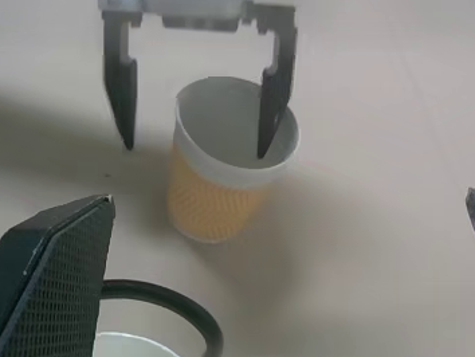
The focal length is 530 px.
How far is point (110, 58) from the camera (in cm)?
26.8
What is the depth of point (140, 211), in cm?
33.6
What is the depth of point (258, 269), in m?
0.334
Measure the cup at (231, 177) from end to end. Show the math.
Physical size ≈ 9.8 cm
Edges: (226, 239), (241, 80)
Size in pixels = √((241 - 226)² + (239 - 80)²) = 160 px
